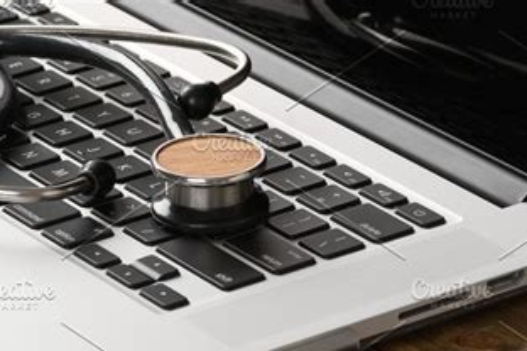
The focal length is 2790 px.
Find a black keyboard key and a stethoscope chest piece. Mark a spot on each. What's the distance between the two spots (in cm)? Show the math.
Black keyboard key: pixel (210, 264), depth: about 104.9 cm
Stethoscope chest piece: pixel (210, 184), depth: about 106.4 cm
Difference across the image: about 3.0 cm
Depth difference = 106.4 - 104.9 = 1.5 cm
Distance = sqrt(difference across the image^2 + depth difference^2) = sqrt(3.0^2 + 1.5^2) = 3.4 cm
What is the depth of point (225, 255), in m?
1.056
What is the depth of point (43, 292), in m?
1.030
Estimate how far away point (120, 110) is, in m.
1.179
